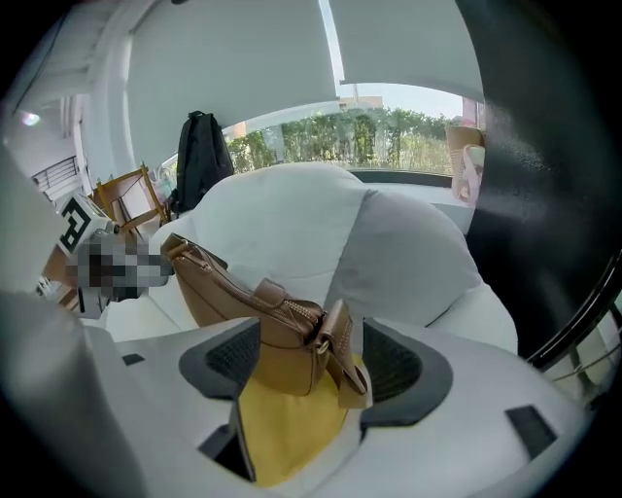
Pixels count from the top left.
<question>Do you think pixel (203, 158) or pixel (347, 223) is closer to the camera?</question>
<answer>pixel (347, 223)</answer>
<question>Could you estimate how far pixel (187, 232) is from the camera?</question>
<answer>34.0 centimetres</answer>
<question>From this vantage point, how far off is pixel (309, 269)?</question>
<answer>29.4 centimetres</answer>
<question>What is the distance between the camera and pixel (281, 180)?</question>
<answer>31.6 centimetres</answer>
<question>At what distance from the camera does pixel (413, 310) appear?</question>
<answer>18.5 centimetres</answer>
